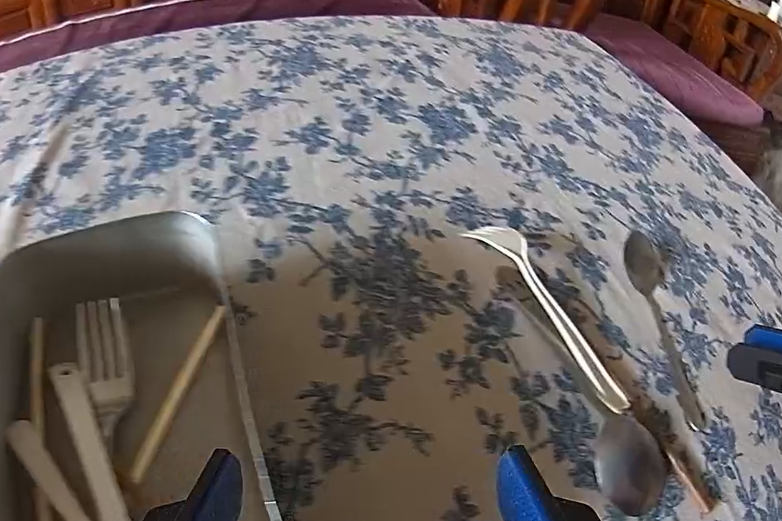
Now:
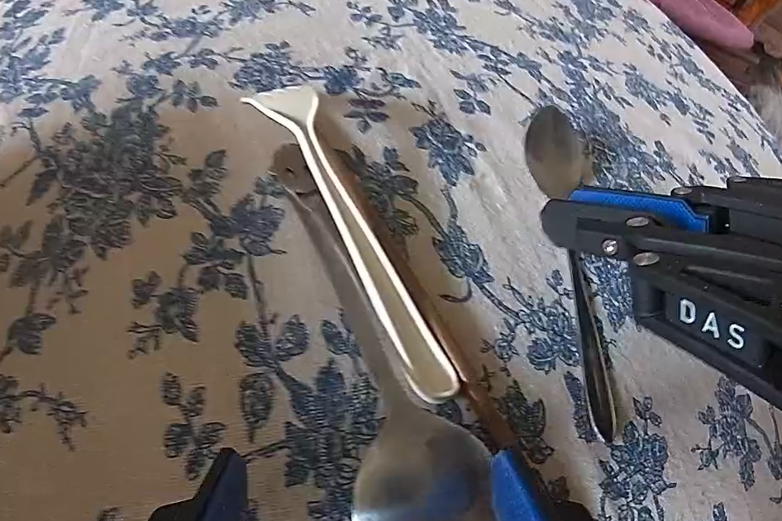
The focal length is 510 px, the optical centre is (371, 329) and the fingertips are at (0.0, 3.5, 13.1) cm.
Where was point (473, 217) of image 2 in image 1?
[613, 309]
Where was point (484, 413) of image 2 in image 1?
[640, 417]
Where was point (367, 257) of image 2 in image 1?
[573, 338]
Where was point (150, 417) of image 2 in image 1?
[474, 432]
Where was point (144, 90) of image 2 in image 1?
[387, 221]
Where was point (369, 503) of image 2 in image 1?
[605, 461]
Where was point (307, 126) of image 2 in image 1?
[523, 258]
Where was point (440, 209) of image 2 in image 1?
[595, 306]
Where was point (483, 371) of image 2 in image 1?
[636, 395]
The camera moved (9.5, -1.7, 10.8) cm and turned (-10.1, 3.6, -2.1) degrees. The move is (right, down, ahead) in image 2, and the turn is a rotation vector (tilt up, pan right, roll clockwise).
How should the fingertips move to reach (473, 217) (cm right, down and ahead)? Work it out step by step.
Same point in image 1: (613, 309)
Lens distortion: too large to triangulate
Depth ≈ 18.5 cm
Right of the camera ≈ 3.8 cm
Down from the camera ≈ -4.2 cm
Offset = (right, down, depth) - fingertips = (3.8, -4.2, 18.5) - (0.0, 3.5, 13.1) = (3.8, -7.7, 5.4) cm
Between the fingers? no
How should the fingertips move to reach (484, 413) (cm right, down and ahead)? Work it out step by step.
Same point in image 1: (640, 417)
Lens distortion: too large to triangulate
Depth ≈ 15.0 cm
Right of the camera = (x - centre x) * depth / focal length = (484 - 371) * 15.0 / 510 = 3.3 cm
Down from the camera = (y - centre y) * depth / focal length = (413 - 329) * 15.0 / 510 = 2.5 cm
Offset = (right, down, depth) - fingertips = (3.3, 2.5, 15.0) - (0.0, 3.5, 13.1) = (3.3, -1.0, 1.9) cm
Between the fingers? no
